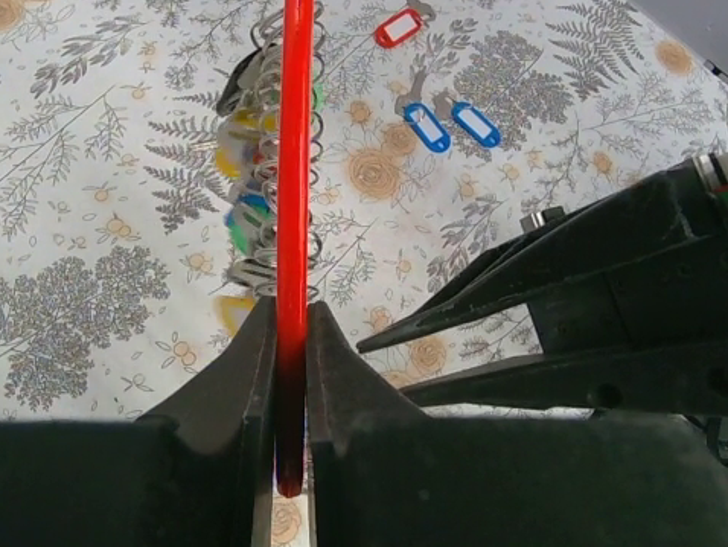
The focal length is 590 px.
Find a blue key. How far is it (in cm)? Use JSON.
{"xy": [425, 128], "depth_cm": 48.1}
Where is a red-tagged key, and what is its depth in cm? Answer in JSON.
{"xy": [393, 23], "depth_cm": 51.3}
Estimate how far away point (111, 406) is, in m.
0.354
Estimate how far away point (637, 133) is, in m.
0.535
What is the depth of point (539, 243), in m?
0.193
